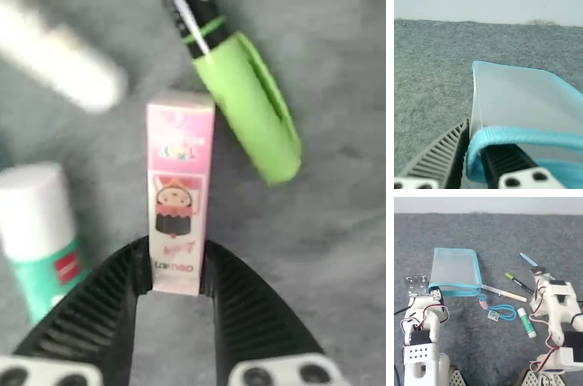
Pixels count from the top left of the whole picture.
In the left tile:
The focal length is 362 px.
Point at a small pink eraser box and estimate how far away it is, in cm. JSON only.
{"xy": [178, 218], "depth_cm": 10.6}
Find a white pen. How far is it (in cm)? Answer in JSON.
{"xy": [33, 52], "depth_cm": 9.2}
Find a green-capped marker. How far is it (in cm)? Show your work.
Location: (253, 105)
Opposite edges: (213, 98), (266, 65)
Size in pixels = sqrt((266 - 213)**2 + (98 - 65)**2) = 62 px
Actual size ~ 1.7 cm
Distance = focal length * actual size / size in pixels = 362 * 1.7 / 62 = 9.9 cm
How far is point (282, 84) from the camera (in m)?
0.101
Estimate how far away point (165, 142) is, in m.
0.092
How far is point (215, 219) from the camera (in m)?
0.122
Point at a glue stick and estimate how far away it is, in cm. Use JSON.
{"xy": [36, 226], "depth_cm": 10.9}
